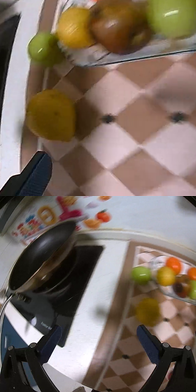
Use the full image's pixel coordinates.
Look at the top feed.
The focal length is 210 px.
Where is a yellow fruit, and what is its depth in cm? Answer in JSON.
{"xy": [51, 114], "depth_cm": 22.3}
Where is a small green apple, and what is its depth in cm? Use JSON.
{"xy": [44, 48], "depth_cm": 26.2}
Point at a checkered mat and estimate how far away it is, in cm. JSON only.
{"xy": [146, 137], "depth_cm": 22.0}
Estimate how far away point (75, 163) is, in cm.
25.5
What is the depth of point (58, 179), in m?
0.26
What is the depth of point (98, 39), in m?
0.20
